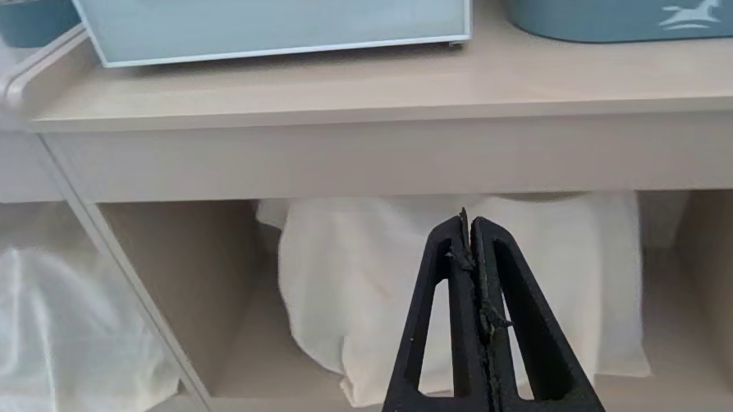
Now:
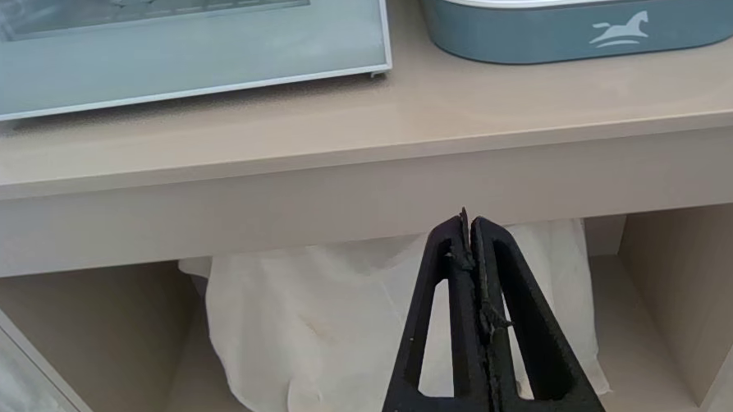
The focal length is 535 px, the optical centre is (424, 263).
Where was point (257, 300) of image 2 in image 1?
[325, 251]
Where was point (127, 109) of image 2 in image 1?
[233, 63]
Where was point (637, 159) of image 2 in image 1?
[693, 135]
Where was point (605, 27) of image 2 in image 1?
[675, 10]
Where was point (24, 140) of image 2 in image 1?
[147, 84]
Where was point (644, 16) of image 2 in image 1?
[715, 1]
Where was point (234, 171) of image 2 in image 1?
[323, 119]
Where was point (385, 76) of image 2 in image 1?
[463, 46]
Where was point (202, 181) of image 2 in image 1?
[295, 127]
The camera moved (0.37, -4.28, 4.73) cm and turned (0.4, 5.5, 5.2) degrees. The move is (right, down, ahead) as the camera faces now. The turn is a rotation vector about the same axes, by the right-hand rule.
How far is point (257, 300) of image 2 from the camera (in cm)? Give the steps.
In image 1: (325, 251)
Lens distortion: small
With the camera's turn undone = (325, 251) rotated by (-0.4, -5.5, -5.2) degrees = (270, 266)
Parallax in y = 266 - 300 = -34 px
Pixels from centre = 266 - 263 = 3 px
Depth = (focal length * move down - pixels from centre * move ahead) / parallax = (535 * (-4.28) - 3 * 4.73) / (-34) = (-2289.8 - 14.19) / (-34) = -2303.99 / (-34) = 67.8 cm
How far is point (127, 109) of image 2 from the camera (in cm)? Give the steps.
In image 1: (233, 63)
Lens distortion: small
With the camera's turn undone = (233, 63) rotated by (-0.4, -5.5, -5.2) degrees = (155, 80)
Parallax in y = 80 - 109 = -29 px
Pixels from centre = 80 - 263 = -183 px
Depth = (focal length * move down - pixels from centre * move ahead) / parallax = (535 * (-4.28) - (-183) * 4.73) / (-29) = (-2289.8 - (-865.59)) / (-29) = -1424.21 / (-29) = 49.1 cm
